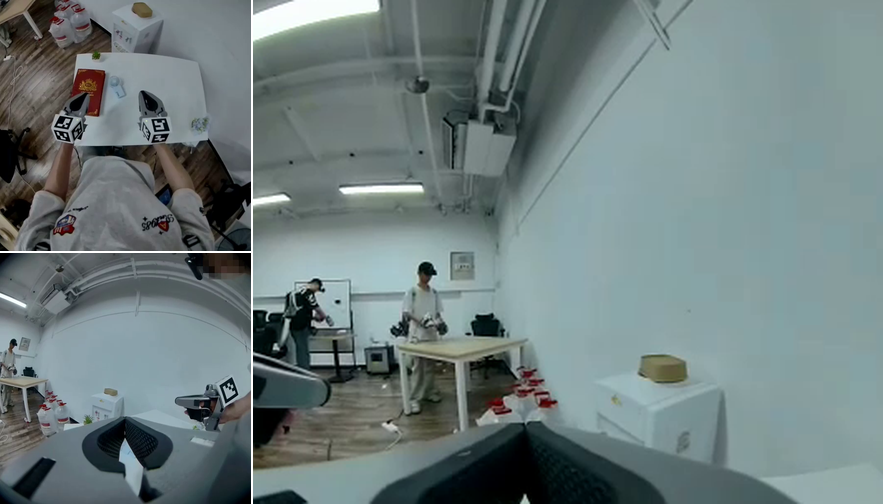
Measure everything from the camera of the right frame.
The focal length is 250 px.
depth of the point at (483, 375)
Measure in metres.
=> Maybe 3.491 metres.
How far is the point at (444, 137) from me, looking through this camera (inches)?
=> That's 98.5 inches.
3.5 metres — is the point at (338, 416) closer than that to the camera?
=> Yep
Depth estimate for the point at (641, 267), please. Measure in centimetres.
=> I'd say 106.8 centimetres.
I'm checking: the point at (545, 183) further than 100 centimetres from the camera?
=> Yep
